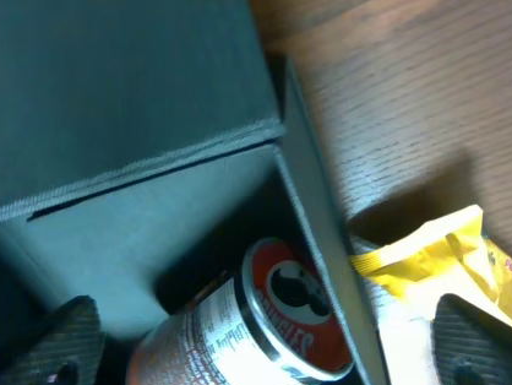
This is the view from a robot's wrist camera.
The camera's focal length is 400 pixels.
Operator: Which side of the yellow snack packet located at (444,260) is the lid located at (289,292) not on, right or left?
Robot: right
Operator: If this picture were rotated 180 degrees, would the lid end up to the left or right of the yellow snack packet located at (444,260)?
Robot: right
